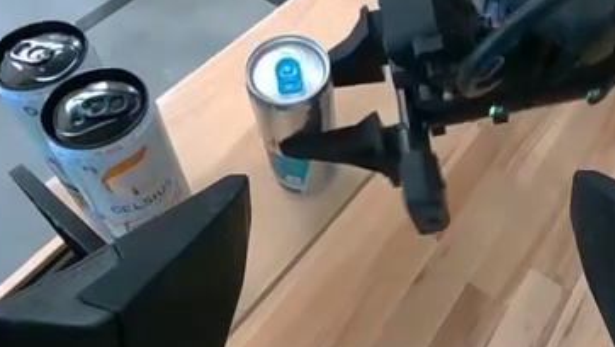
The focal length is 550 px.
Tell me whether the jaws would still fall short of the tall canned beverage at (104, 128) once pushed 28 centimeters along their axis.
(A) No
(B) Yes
A
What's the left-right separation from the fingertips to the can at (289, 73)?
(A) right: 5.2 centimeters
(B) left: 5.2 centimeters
B
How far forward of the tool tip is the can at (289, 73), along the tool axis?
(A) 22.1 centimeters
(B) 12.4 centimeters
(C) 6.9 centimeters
A
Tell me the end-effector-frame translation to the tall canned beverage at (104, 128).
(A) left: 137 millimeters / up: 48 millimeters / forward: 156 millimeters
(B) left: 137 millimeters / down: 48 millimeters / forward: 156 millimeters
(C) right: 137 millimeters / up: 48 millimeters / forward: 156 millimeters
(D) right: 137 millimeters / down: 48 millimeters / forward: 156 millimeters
B
